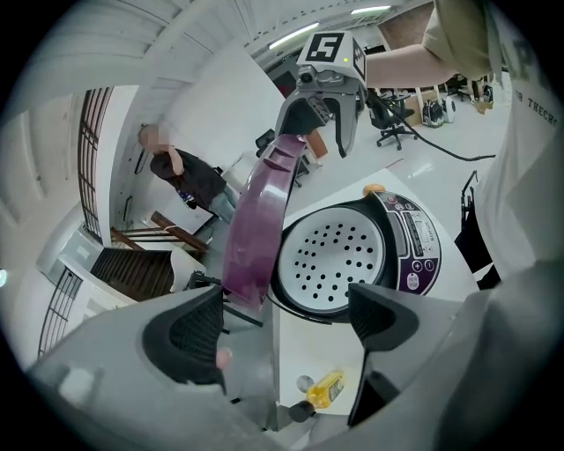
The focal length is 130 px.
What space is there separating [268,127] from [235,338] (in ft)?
10.140

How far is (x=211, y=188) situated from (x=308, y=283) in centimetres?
111.2

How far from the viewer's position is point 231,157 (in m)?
2.462

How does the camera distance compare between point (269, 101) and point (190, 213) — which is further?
point (190, 213)

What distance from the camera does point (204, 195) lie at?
1035 millimetres

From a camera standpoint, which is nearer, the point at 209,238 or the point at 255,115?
the point at 255,115

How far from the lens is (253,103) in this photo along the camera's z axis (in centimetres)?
184.4

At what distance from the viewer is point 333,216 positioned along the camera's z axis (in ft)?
1.071

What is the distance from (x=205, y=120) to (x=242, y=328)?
3193mm

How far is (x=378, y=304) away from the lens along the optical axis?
0.048 m

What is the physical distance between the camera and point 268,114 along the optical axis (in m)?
2.003

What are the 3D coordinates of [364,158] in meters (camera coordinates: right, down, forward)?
(1.240, -0.968, 1.755)

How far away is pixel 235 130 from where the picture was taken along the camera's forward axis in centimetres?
213.2

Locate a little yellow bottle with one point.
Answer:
[328,386]

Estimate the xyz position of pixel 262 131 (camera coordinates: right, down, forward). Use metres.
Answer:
(-0.412, -1.701, 2.209)

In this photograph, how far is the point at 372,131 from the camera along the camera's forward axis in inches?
78.56

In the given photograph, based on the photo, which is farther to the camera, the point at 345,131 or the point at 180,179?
the point at 180,179

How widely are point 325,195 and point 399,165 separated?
1.084m
